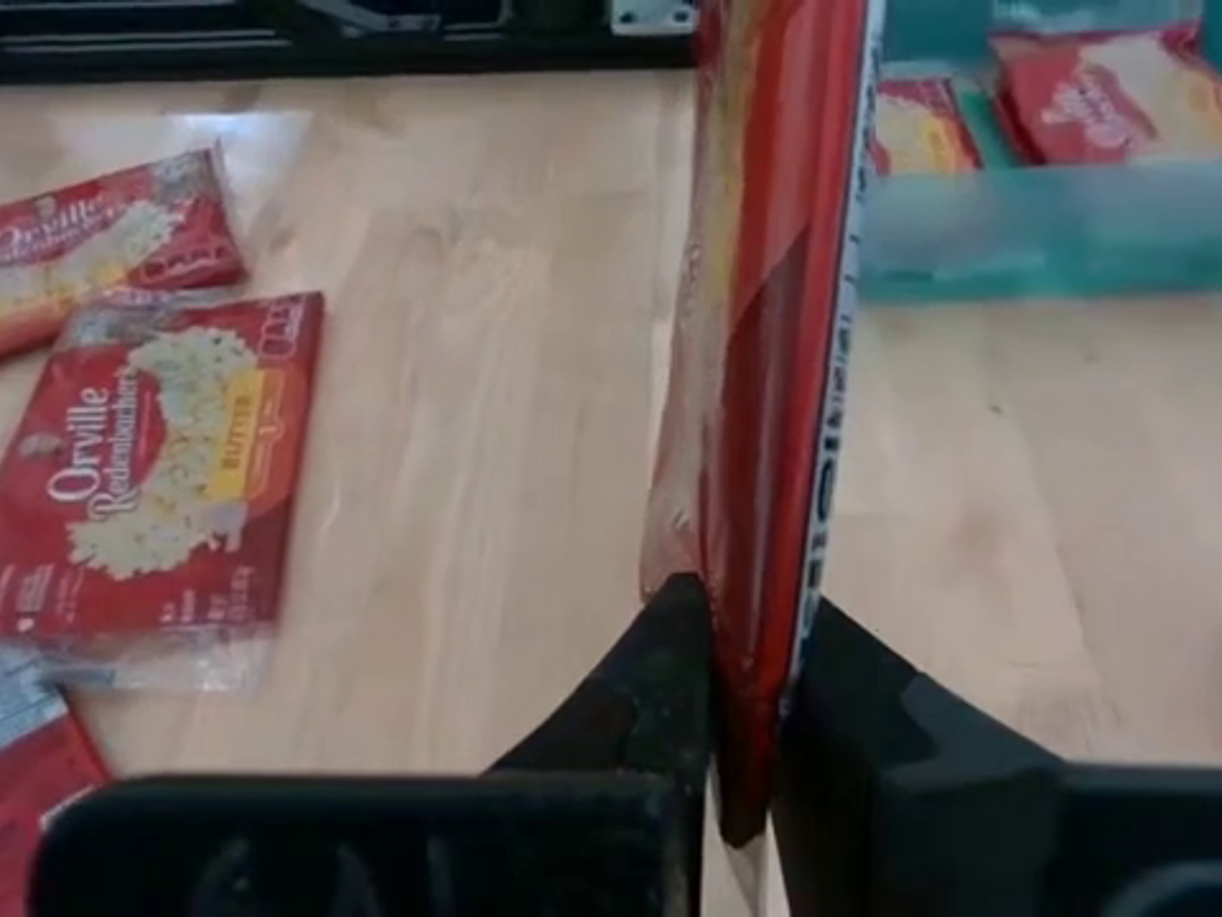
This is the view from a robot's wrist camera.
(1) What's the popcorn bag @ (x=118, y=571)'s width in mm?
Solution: 108 mm
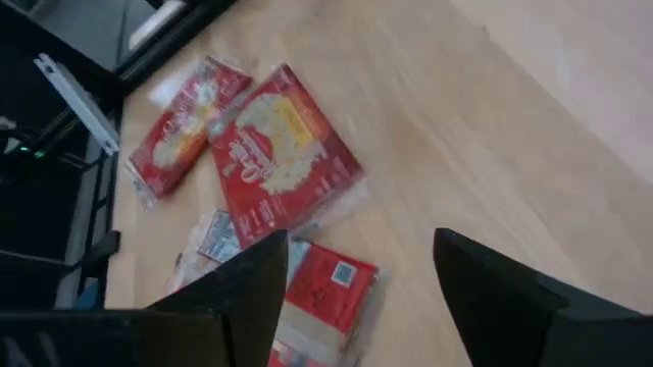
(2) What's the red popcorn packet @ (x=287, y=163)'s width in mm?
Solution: 104 mm
